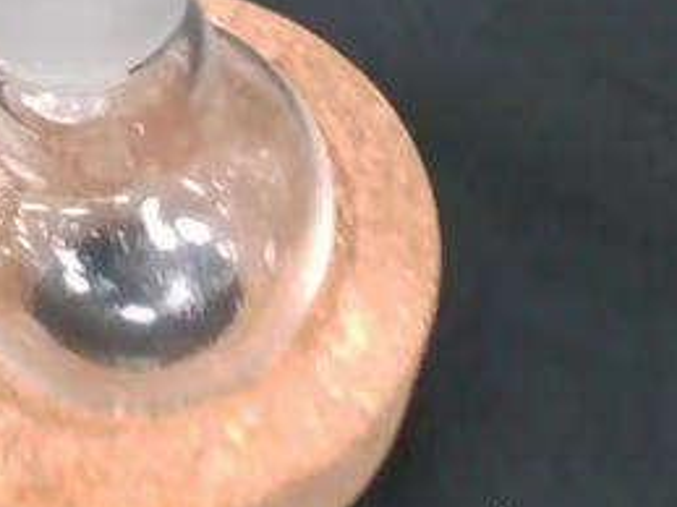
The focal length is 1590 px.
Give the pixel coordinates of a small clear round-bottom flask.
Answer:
[134,244]

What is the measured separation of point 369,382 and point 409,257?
1.8cm

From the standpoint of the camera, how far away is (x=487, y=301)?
23.8 cm

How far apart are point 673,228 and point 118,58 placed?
0.110 meters

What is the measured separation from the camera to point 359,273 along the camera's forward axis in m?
0.204

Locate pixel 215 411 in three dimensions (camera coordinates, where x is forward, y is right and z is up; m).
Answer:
(0.194, -0.015, -0.019)

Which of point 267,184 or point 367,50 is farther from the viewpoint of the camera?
point 367,50

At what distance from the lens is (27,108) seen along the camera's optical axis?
179 mm

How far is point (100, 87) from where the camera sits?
0.173 metres

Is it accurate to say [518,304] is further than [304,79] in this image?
Yes

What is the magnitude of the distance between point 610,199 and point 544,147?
1.3 cm

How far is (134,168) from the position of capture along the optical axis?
18.2 cm

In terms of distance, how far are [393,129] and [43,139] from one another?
5.3cm

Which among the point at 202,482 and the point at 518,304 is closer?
the point at 202,482

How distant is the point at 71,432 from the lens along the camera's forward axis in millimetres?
190

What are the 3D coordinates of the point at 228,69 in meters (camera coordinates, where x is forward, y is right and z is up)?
(0.187, -0.013, 0.022)

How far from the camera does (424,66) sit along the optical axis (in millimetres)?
257

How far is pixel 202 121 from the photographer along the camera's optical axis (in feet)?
0.598

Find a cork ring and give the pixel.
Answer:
(124,458)
